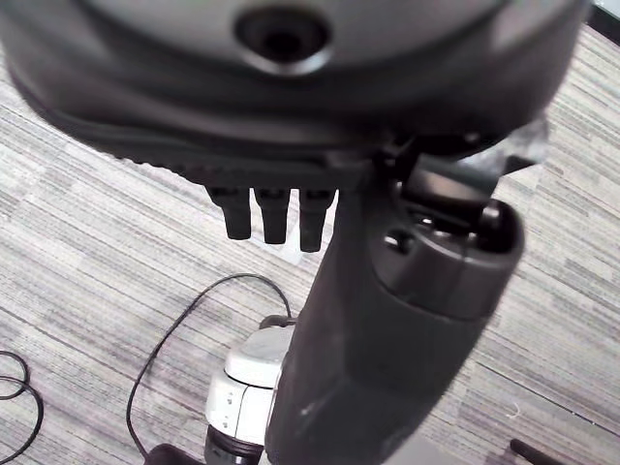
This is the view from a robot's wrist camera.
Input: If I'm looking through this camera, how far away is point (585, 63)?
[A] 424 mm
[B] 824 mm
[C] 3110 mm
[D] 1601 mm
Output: [B] 824 mm
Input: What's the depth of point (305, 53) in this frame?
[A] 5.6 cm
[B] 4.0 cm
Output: [B] 4.0 cm
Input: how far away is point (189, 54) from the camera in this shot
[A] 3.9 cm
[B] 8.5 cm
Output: [A] 3.9 cm
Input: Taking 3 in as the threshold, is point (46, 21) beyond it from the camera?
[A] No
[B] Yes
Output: [A] No
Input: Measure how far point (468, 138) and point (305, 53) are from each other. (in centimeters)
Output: 3.1 cm.
